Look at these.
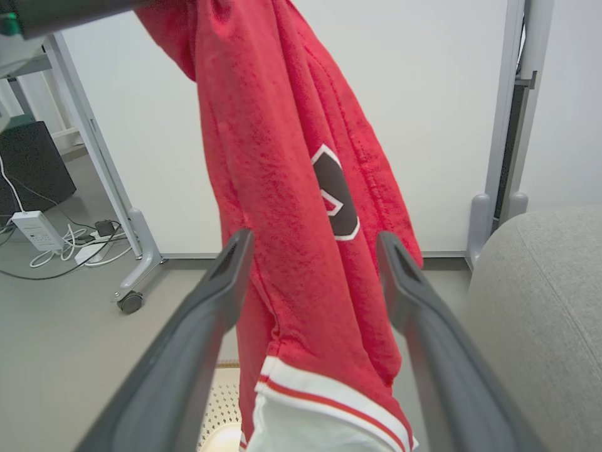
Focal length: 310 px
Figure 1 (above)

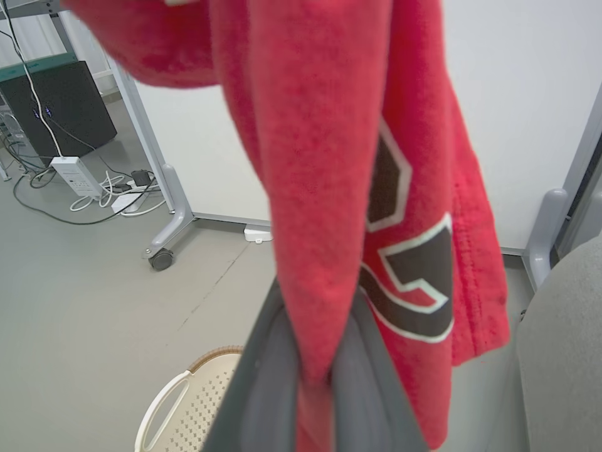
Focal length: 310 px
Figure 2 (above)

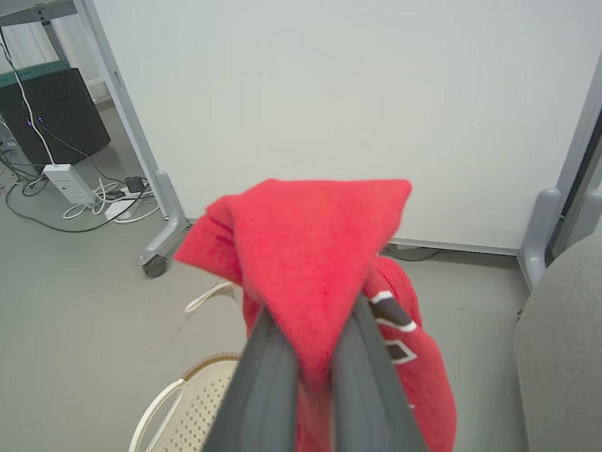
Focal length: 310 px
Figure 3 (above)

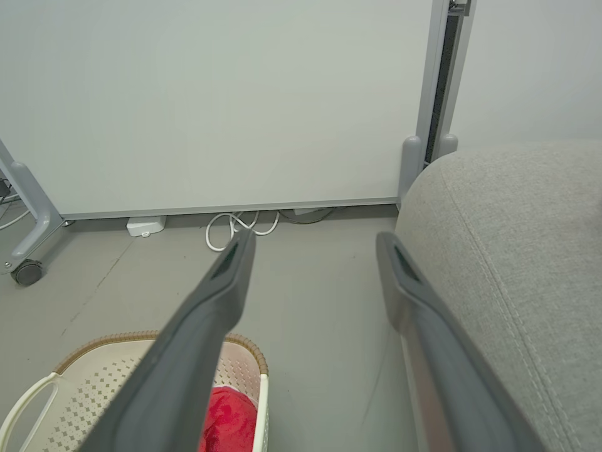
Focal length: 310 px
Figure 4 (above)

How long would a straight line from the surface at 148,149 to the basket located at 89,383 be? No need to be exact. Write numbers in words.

nineteen inches

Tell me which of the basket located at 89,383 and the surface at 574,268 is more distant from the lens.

the basket located at 89,383

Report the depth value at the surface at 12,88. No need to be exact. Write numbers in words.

twenty-five inches

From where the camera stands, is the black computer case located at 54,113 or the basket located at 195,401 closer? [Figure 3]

the basket

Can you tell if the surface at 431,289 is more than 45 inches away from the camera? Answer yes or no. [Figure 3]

no

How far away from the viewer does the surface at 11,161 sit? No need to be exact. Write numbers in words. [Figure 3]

sixty-three inches

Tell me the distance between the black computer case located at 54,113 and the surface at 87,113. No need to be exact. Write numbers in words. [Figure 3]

eight inches

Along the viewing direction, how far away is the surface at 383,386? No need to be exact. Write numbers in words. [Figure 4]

nineteen inches

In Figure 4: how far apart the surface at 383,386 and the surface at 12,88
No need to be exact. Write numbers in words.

thirty-seven inches

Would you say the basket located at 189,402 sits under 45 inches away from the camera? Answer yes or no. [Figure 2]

yes

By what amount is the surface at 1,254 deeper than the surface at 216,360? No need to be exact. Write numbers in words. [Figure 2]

twenty-three inches

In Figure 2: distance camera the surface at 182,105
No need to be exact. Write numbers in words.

thirty inches

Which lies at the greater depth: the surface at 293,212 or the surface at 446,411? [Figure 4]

the surface at 293,212

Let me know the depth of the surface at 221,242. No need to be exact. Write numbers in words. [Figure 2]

thirty-eight inches

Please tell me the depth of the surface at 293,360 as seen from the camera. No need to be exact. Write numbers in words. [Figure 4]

twenty-two inches

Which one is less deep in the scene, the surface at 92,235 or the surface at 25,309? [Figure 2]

the surface at 25,309

